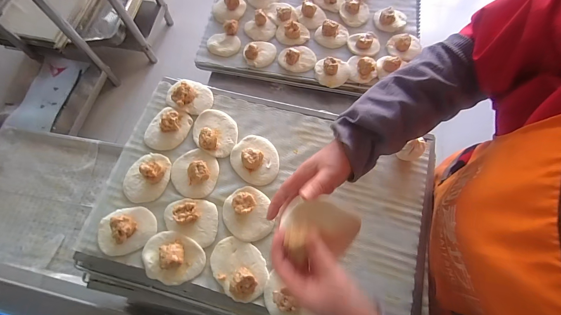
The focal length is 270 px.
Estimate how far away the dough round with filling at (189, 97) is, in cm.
56.3
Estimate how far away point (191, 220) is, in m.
0.462
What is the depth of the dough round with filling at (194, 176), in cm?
50.8
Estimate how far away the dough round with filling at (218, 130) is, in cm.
53.7
